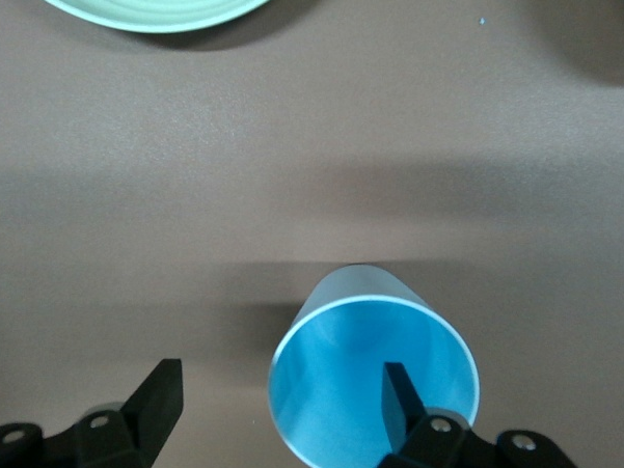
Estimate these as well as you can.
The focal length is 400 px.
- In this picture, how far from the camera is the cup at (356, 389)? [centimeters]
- It's about 20.7 centimeters away.
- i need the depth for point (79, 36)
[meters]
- It's 0.204 meters away.
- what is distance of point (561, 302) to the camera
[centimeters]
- It's about 22.4 centimeters away.
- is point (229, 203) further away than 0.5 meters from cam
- No
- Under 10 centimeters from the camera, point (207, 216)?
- No
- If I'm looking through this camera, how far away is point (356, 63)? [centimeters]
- I'd say 20.4 centimeters.
